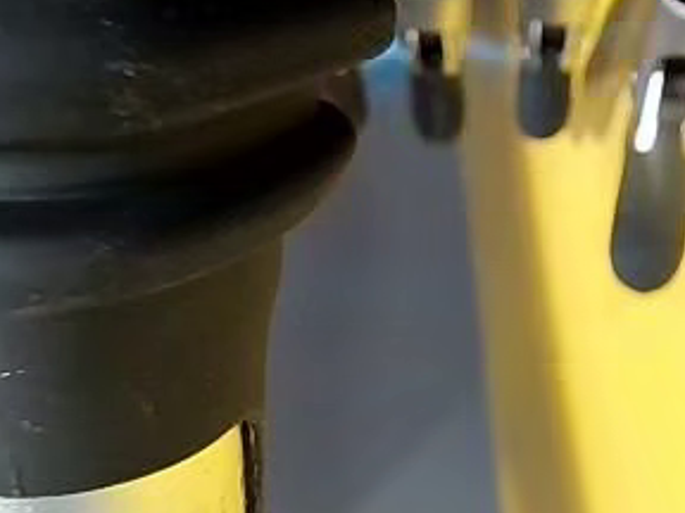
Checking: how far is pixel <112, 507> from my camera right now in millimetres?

70 mm or so.

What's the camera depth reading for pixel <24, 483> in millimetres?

It's 69 mm away.

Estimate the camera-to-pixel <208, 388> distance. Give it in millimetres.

It's roughly 69 mm from the lens.

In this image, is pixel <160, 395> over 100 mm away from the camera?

no

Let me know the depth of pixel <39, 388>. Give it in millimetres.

Estimated at 64 mm.

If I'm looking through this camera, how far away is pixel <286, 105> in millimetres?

It's 68 mm away.

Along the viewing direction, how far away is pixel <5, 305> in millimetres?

Roughly 60 mm from the viewpoint.

